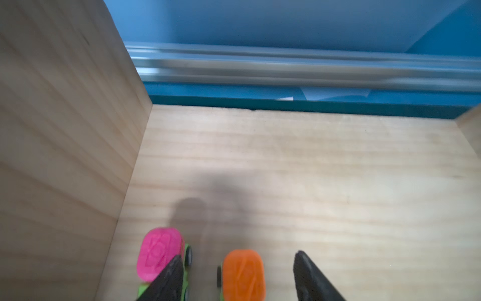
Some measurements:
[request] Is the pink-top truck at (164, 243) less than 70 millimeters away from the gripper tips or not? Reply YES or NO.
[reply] YES
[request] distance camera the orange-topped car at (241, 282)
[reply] About 99 millimeters from the camera.
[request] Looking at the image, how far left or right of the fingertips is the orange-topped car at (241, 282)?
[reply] 3 millimeters right, approximately.
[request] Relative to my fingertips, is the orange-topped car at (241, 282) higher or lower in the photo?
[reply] The orange-topped car at (241, 282) is lower in the photo.
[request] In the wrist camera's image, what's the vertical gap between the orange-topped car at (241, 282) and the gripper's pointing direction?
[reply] 14 millimeters down relative to the gripper axis.
